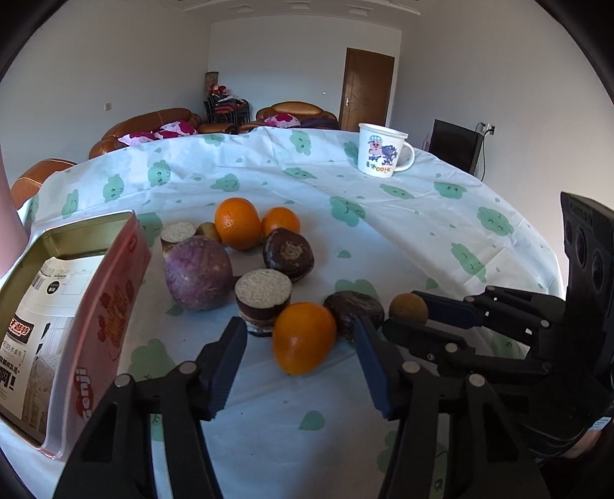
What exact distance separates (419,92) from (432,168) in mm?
3307

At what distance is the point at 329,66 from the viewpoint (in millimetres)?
3042

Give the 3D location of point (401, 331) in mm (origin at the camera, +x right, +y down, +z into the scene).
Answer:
(60, 40, 125)

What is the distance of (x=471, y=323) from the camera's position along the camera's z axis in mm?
122

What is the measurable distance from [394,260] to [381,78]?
4.60 meters

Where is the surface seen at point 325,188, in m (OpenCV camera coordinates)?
(0.037, -0.110, 0.332)

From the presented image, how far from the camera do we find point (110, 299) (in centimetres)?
11.3

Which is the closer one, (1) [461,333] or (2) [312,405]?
(2) [312,405]

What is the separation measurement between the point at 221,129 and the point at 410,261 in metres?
3.57

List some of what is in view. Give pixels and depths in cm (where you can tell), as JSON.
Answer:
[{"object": "open pink tin", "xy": [96, 307]}, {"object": "purple round fruit", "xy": [198, 273], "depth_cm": 12.5}, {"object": "white cartoon mug", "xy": [382, 156], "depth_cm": 38.8}, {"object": "orange", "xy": [303, 338], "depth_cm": 11.0}]

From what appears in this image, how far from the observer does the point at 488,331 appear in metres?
0.15

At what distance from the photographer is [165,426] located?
0.144 feet

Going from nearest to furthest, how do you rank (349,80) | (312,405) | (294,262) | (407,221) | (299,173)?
1. (312,405)
2. (294,262)
3. (407,221)
4. (299,173)
5. (349,80)

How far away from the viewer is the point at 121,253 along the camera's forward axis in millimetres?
134

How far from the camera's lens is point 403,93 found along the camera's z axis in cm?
284.8

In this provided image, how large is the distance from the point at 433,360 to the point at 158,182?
42.5cm

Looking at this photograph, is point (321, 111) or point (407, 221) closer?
point (407, 221)

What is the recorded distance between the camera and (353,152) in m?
0.47
